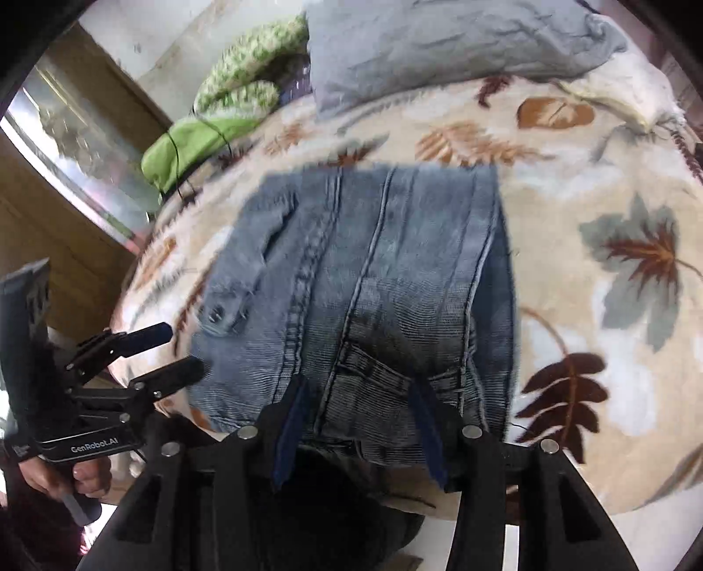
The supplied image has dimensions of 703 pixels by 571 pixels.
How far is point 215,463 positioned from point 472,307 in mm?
126

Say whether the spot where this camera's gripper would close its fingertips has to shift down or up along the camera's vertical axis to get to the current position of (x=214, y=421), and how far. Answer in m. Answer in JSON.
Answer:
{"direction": "down", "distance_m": 0.041}

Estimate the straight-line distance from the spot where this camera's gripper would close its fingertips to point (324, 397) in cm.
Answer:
1.8

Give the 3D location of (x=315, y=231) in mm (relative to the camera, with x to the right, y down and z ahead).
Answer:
(-26, -51, 169)

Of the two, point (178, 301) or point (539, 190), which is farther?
point (178, 301)

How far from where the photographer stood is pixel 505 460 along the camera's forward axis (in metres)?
0.064

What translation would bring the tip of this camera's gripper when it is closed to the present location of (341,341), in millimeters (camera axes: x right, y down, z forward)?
(-8, -21, 4)

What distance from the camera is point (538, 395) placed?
0.119m

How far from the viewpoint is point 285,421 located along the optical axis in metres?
0.082

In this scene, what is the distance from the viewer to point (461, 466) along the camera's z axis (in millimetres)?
64

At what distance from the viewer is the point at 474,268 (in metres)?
0.130

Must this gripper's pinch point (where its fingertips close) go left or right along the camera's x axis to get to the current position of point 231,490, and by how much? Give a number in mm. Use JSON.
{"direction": "left", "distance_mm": 32}

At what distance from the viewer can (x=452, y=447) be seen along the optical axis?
7.0cm

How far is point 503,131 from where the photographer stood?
0.232m

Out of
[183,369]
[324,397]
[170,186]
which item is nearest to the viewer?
[324,397]

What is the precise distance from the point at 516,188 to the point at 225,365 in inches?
10.12

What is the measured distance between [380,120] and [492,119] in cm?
17.6

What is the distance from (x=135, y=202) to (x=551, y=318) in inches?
50.98

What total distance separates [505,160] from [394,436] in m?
0.249

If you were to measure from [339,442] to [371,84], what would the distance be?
0.538 m

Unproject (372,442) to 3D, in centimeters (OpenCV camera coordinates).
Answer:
(0.8, 6.4, 11.7)

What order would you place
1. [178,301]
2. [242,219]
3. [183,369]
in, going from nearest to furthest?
1. [183,369]
2. [242,219]
3. [178,301]

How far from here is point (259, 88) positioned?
48.3cm

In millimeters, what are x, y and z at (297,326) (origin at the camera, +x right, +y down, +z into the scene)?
(-32, 9, 144)

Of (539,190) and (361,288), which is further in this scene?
(539,190)

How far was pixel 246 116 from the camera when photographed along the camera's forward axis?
493 mm
